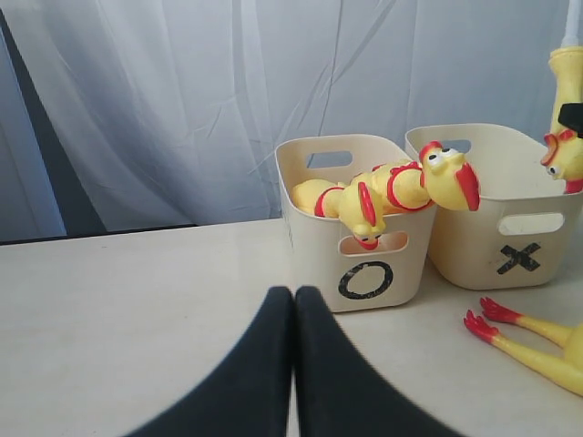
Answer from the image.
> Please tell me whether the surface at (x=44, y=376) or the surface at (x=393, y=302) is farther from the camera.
The surface at (x=393, y=302)
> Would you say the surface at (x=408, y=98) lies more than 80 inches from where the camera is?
No
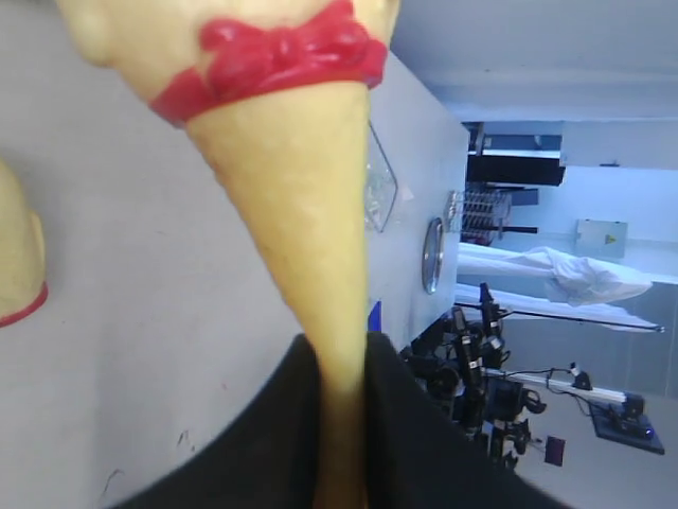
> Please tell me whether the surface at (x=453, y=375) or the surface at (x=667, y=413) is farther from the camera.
The surface at (x=667, y=413)
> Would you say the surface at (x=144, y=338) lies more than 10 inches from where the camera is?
Yes
